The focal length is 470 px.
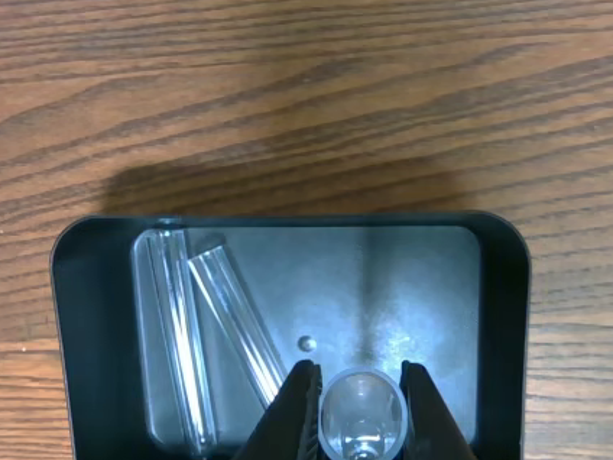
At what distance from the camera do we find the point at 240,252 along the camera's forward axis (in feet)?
0.736

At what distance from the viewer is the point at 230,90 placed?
221 mm

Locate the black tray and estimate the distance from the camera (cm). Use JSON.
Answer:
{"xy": [71, 360], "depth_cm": 20.0}

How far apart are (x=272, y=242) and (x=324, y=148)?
4.9 centimetres

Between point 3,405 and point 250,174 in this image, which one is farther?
point 3,405

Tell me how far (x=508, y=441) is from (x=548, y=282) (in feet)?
0.239

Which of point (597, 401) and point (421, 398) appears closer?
point (421, 398)

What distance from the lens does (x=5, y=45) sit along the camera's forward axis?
0.239m

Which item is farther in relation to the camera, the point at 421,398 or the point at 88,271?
the point at 88,271

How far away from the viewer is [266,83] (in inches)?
8.59

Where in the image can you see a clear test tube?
(363,418)

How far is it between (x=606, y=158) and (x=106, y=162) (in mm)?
230

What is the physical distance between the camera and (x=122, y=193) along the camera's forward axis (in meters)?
0.236

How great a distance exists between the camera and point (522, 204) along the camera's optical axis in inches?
8.05

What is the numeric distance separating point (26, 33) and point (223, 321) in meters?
0.161

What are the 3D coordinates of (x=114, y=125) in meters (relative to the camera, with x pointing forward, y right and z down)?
(0.234, -0.088, -0.049)

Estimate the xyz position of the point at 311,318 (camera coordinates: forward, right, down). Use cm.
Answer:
(22.3, 0.3, 4.2)

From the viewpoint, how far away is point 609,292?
20.0 cm

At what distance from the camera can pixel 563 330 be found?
0.206 metres
